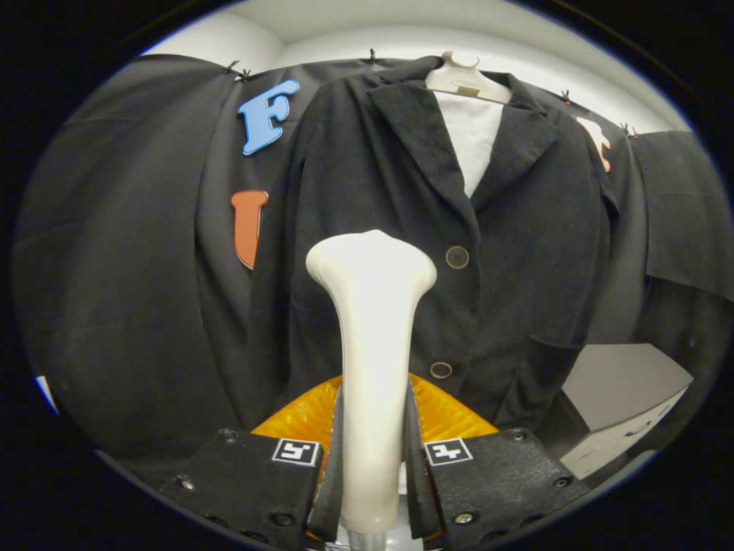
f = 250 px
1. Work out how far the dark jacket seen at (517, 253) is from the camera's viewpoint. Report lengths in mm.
195 mm
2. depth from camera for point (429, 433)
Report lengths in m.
0.075 m
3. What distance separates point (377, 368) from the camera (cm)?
11.4 cm
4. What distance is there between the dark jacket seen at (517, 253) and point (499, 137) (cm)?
13.7 cm
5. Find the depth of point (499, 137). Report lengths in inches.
7.1 in
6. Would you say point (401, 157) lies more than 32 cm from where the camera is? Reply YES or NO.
NO
